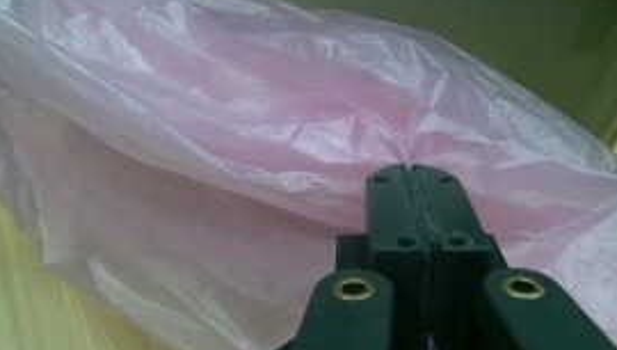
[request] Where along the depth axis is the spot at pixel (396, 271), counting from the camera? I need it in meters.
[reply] That's 0.079 m.
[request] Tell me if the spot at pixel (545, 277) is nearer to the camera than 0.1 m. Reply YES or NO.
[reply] YES
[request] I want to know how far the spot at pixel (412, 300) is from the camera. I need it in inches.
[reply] Roughly 3.1 in.
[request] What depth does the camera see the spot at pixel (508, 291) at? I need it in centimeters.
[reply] 6.7 cm.
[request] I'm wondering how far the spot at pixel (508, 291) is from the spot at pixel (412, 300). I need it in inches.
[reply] Close to 0.7 in.
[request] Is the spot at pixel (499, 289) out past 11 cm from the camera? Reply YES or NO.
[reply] NO
